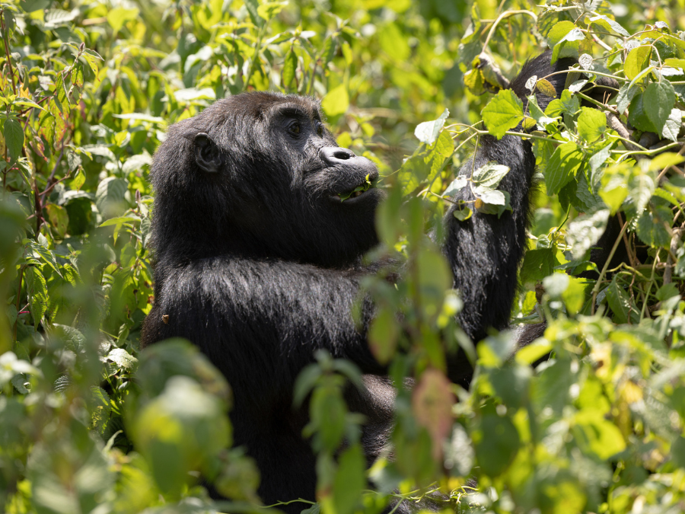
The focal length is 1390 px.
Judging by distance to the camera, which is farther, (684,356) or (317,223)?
(317,223)

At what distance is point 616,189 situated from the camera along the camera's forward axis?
376cm

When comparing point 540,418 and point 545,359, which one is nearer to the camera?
point 540,418

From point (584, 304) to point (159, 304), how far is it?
1998mm

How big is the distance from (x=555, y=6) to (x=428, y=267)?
381 cm

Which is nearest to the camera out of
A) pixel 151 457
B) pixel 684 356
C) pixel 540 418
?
pixel 151 457

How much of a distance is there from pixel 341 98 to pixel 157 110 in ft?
4.34

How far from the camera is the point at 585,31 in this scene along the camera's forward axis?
5.87m

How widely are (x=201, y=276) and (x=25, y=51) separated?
400cm

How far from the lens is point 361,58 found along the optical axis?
52.4 ft

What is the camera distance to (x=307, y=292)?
6099 millimetres

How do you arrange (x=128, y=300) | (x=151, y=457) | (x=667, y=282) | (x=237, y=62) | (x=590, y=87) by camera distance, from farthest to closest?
(x=237, y=62)
(x=128, y=300)
(x=590, y=87)
(x=667, y=282)
(x=151, y=457)

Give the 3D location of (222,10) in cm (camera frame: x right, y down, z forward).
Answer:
(-90, -185, 1040)

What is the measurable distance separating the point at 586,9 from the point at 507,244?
112cm

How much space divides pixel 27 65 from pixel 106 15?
1.56 metres

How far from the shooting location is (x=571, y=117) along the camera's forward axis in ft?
18.3

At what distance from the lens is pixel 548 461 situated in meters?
2.86

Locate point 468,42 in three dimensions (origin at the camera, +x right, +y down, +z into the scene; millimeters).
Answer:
(705, -1202, 7768)

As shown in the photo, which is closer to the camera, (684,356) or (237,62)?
(684,356)

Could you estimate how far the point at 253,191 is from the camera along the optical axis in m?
6.93

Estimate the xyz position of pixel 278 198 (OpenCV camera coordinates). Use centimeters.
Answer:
(-32, -29, 698)

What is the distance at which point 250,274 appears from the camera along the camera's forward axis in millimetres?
6172

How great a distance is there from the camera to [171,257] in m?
6.53
